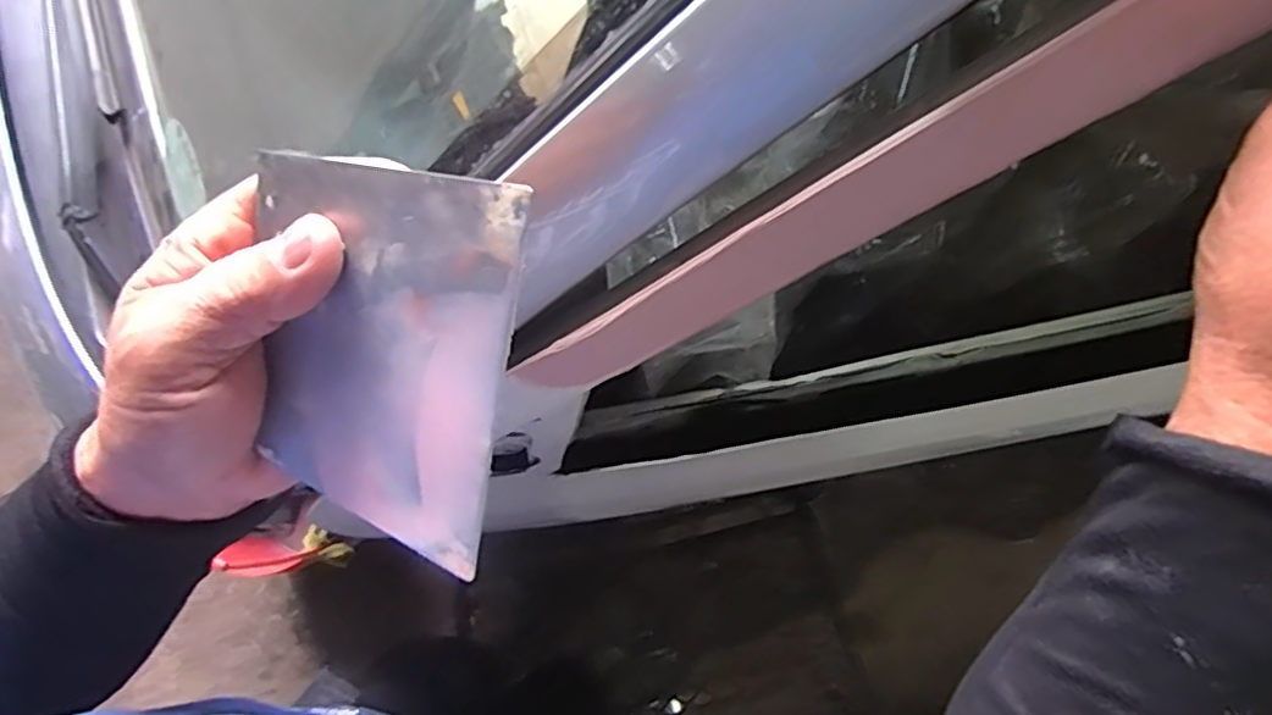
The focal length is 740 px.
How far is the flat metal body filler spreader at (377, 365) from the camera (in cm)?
21.7
